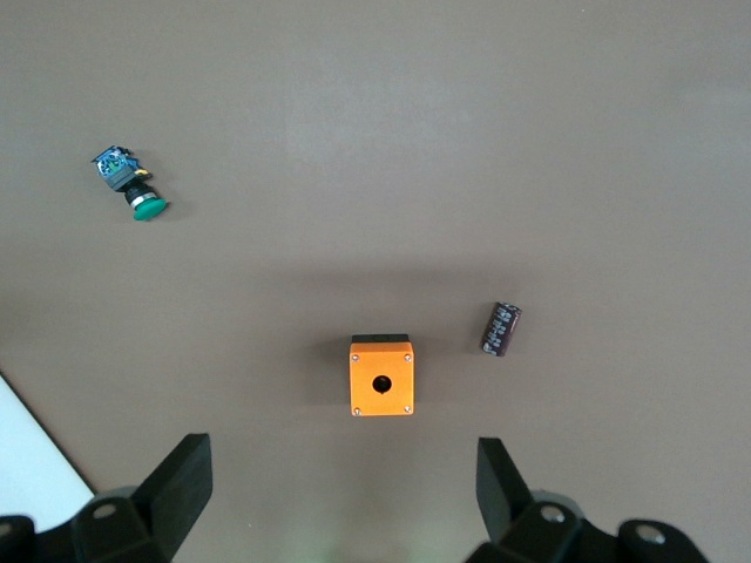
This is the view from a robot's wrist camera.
Looking across the image horizontally, which side of the orange box @ (x=383, y=398) are the gripper fingers on?
Answer:
left
Consider the orange box @ (x=383, y=398). Is the small black cylinder to its right or its left in the image?
Answer:
right
